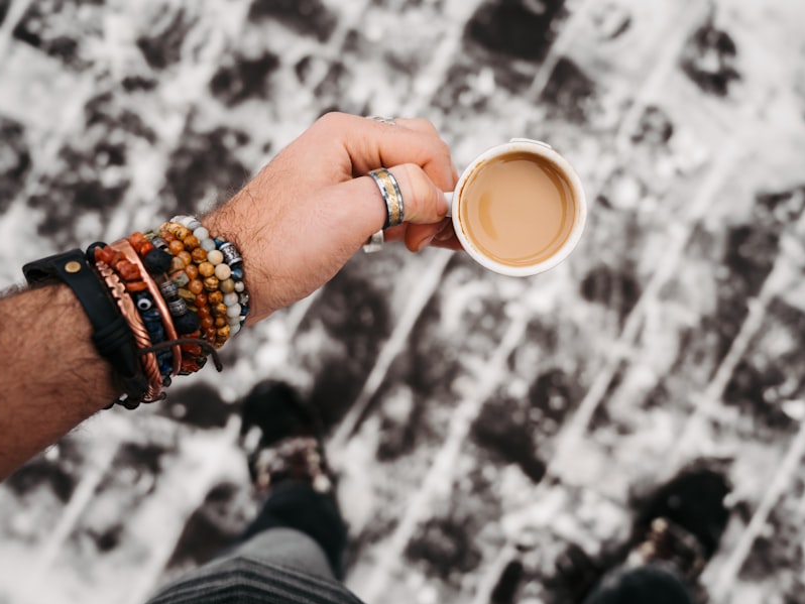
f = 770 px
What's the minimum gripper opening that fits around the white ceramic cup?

Best guess: 0.060 m.

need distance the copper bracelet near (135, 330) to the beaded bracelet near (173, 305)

~0.019 m

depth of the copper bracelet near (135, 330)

It's 0.311 m away.

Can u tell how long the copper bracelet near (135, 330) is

Around 0.061 m, longest side.

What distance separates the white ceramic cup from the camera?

Close to 0.346 m.

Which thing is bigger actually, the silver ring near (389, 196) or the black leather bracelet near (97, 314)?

The black leather bracelet, by longest dimension.

